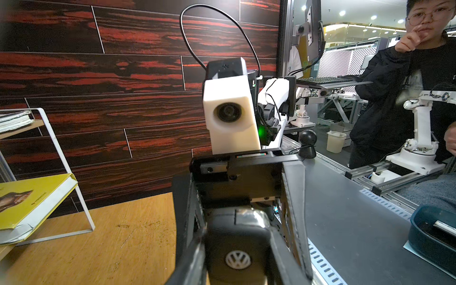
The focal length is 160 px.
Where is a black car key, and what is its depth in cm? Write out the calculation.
Pixel: (238, 259)
Edges: (205, 246), (269, 246)
Size in the image = 269 - 205 = 64 px
Real size ≈ 2.8 cm
Distance = focal length × real size / size in the image = 160 × 2.8 / 64 = 7.0 cm
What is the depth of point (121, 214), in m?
0.554
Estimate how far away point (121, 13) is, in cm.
46.5
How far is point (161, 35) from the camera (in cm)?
51.5
